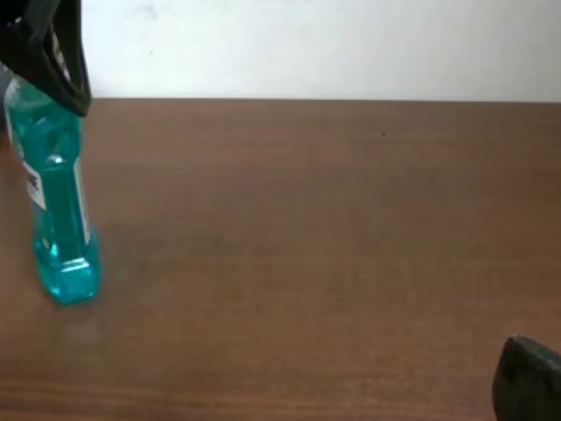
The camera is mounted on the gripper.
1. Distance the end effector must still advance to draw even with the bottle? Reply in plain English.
0.190 metres more.
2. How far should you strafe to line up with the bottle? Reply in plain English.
Estimate: 0.096 metres left.
